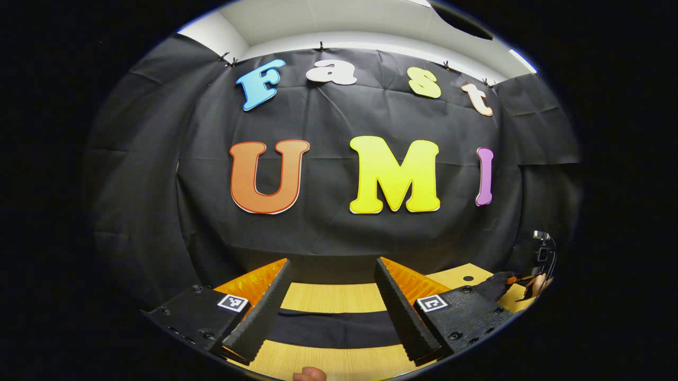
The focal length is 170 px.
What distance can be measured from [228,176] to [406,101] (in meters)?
0.89

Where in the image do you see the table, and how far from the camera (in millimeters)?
[333,296], 558 millimeters

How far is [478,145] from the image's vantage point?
0.57 meters

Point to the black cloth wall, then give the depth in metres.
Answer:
(339, 222), 0.635 metres

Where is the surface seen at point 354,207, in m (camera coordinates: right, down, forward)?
(0.062, 0.060, 0.632)

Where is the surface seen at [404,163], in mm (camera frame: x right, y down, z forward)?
(271, -140, 641)

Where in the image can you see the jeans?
(328, 328)

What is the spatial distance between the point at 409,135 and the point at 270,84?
0.73 meters

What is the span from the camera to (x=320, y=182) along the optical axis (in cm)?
63.5

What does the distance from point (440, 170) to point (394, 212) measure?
294mm

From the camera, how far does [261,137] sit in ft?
2.04

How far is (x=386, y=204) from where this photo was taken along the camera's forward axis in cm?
64.5

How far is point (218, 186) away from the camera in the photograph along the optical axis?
1.926ft

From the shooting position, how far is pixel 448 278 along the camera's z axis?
57.7 cm

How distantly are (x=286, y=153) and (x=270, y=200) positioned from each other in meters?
0.22

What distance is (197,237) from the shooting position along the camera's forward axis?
1.785 ft

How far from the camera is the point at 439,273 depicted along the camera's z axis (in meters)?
0.61
